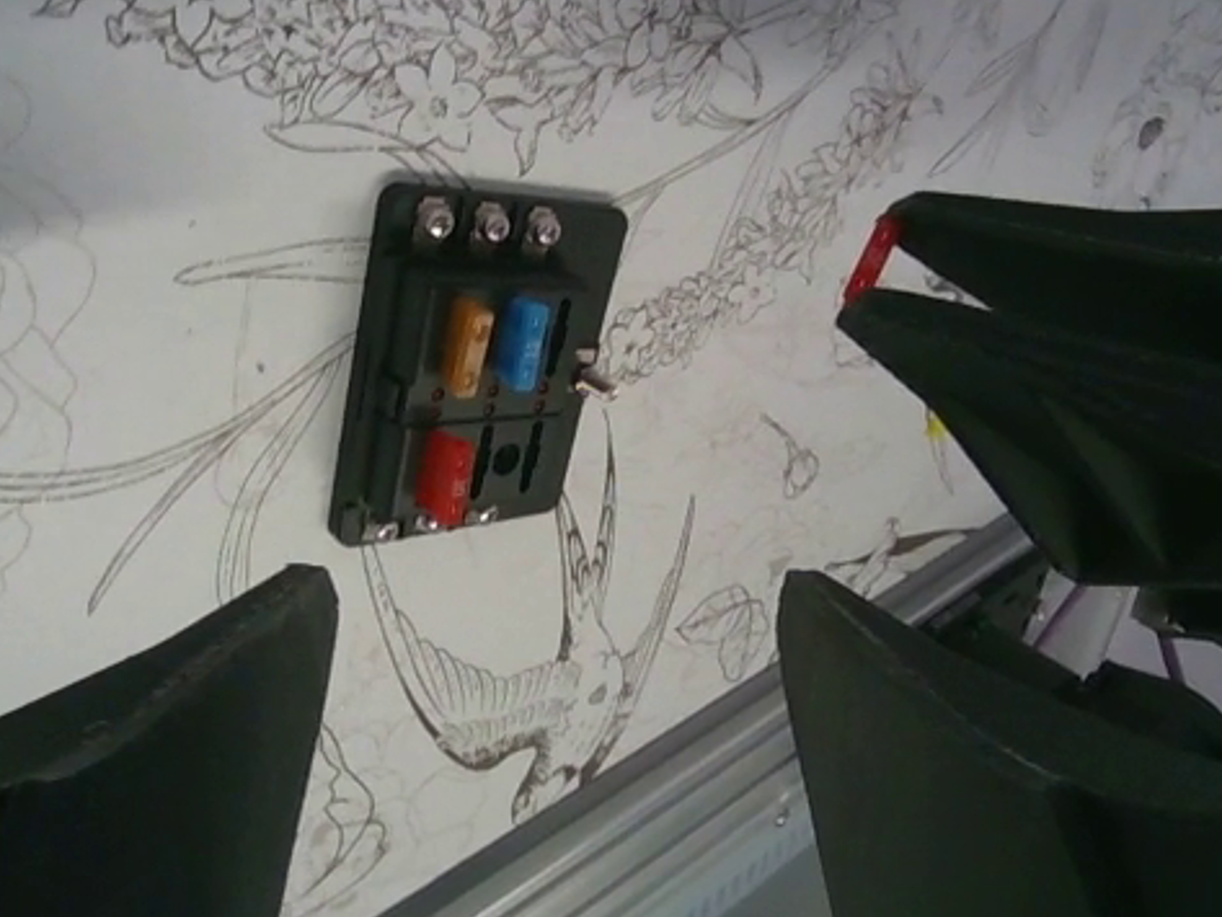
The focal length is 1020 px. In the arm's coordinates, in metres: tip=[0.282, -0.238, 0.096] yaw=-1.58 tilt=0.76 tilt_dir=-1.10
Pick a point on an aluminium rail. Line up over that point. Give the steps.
Aluminium rail: pixel (768, 773)
Going straight down, the gripper lands at: (246, 376)
Gap right in the image ≈ 0.216 m
Gap up in the image ≈ -0.280 m
Image right, in the arm's axes = (cos(yaw), sin(yaw)) = (cos(-1.58), sin(-1.58)) = (-0.009, -1.000)
Image up, in the arm's axes = (-sin(yaw), cos(yaw)) = (1.000, -0.009)
Move = gap right × image right + gap up × image up = 0.216 × (-0.009, -1.000) + (-0.280) × (1.000, -0.009) = (-0.282, -0.213) m
Goal = tip + move = (0.282, -0.238) + (-0.282, -0.213) = (0.000, -0.451) m
Distance to move = √((-0.282)² + (-0.213)²) = 0.353 m
Lined up to begin with (within 0.02 m)? 0.353 ≥ 0.02, so no
